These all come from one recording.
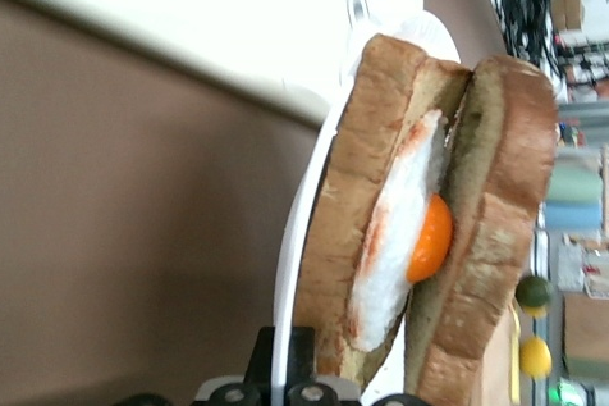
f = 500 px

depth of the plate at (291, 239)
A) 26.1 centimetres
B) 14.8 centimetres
B
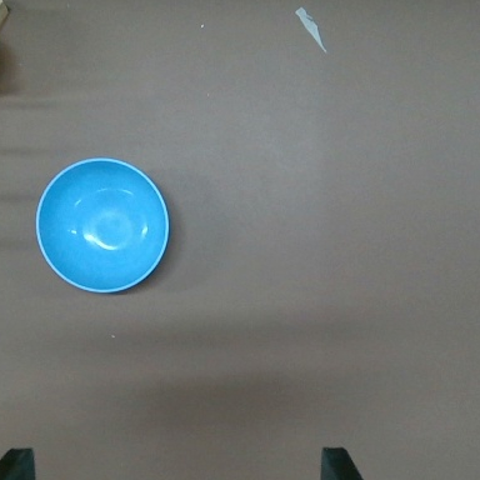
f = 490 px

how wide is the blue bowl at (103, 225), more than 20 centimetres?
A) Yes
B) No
B
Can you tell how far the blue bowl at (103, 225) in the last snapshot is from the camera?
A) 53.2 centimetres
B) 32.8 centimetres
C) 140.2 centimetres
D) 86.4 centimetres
A
